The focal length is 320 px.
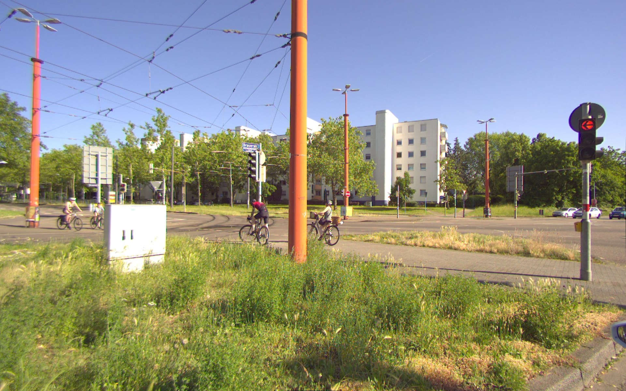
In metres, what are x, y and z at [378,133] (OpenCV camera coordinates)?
(13.95, -13.80, 71.10)

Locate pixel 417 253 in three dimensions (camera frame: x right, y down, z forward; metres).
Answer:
(3.00, 1.56, 9.48)

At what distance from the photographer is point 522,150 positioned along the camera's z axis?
2494 inches

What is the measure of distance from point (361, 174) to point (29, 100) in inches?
1722

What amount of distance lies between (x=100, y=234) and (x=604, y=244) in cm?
1540

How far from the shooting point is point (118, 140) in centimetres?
5063

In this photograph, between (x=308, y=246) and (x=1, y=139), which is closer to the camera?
(x=308, y=246)

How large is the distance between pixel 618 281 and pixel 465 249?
165 inches

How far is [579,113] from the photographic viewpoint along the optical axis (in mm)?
6597

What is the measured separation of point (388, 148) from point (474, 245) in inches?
2510

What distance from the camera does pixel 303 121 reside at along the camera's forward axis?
305 inches

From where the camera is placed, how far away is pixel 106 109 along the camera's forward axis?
47.4ft

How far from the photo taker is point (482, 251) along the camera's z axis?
32.9 ft

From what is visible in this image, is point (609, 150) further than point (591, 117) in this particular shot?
Yes

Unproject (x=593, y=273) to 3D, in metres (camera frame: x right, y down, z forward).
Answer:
(6.02, 1.57, 6.95)

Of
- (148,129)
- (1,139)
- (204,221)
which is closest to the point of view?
(204,221)

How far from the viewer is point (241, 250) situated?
7627mm

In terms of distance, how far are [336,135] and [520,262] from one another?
52922 mm

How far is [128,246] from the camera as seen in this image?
6721 millimetres

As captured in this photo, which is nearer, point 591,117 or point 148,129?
point 591,117

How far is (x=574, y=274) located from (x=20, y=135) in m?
83.9

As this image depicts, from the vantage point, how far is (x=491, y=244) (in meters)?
10.5

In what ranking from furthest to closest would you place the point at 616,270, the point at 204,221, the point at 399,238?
the point at 204,221 > the point at 399,238 > the point at 616,270
